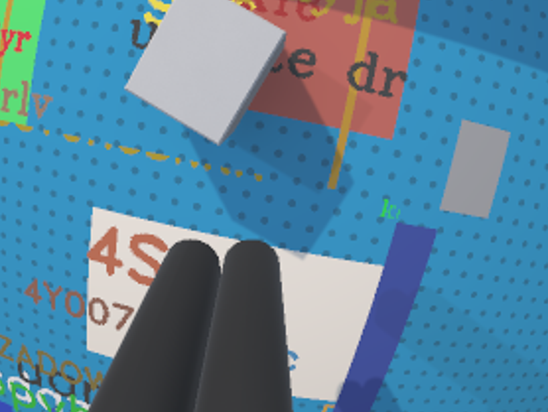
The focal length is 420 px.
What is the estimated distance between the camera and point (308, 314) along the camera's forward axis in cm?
21.4

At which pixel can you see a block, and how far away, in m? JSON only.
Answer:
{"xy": [205, 62], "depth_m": 0.131}

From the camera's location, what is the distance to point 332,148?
0.625ft

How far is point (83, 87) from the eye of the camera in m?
0.183

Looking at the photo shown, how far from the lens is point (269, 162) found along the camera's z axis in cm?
19.2

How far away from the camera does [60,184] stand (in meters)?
0.197

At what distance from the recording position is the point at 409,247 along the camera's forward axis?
0.204m

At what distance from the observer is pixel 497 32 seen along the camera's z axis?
0.174 m

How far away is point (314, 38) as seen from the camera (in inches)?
6.96
